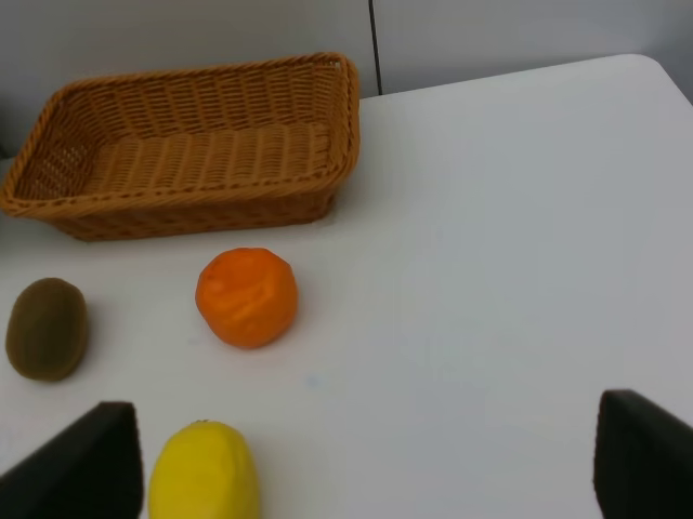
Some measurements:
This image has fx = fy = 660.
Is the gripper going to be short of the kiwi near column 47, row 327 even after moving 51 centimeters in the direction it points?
No.
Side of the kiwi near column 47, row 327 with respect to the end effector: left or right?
Left.
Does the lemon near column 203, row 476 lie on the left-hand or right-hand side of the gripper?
Left.
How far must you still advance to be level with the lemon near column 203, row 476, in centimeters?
18.1 centimeters.
